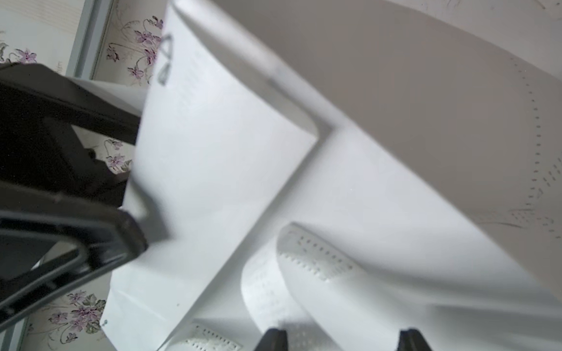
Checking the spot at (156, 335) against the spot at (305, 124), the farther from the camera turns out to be the spot at (156, 335).
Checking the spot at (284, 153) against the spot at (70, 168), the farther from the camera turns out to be the spot at (70, 168).
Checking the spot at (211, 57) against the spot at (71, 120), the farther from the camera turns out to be the spot at (71, 120).
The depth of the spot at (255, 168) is 3.1 inches.
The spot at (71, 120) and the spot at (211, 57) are 3.7 inches apart.
